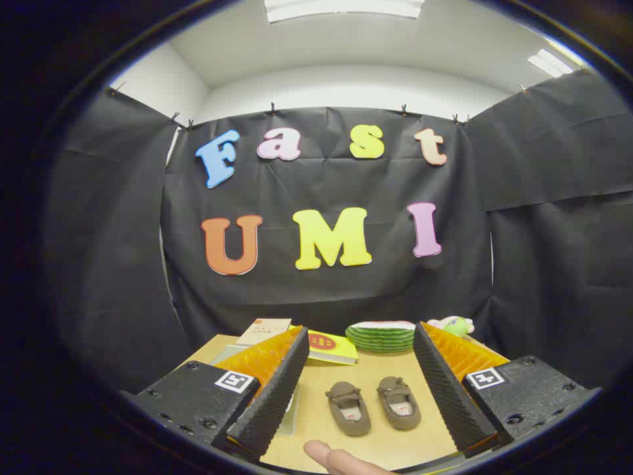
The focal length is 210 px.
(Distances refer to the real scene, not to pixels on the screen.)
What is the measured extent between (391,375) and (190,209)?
4.292 feet

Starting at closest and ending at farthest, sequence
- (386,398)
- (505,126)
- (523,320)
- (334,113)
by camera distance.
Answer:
(386,398) < (523,320) < (505,126) < (334,113)

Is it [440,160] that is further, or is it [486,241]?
[440,160]

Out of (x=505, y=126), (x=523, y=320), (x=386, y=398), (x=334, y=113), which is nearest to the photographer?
(x=386, y=398)

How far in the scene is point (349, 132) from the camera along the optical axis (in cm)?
107.5

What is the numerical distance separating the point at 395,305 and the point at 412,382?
0.52 m

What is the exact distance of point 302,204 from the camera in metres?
1.05

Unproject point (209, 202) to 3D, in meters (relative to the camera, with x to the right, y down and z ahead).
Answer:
(-0.617, -0.220, 1.077)

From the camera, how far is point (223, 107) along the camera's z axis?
1.20m

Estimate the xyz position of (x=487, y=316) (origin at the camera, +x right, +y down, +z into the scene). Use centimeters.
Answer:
(95.5, 53.9, 83.9)

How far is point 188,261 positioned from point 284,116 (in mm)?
1133

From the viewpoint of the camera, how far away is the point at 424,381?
43.4 centimetres

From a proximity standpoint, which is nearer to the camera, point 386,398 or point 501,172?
point 386,398

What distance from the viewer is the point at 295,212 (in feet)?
3.44

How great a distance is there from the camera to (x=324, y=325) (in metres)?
0.95

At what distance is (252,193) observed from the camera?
3.517ft

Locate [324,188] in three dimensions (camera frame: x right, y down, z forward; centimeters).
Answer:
(3.5, -28.4, 105.2)

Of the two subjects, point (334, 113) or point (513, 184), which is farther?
point (334, 113)

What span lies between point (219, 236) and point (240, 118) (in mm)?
893

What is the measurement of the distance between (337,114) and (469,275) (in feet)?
4.34

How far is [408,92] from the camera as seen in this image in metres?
1.07

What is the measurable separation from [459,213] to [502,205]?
0.26 meters

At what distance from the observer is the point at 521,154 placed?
23.40 inches
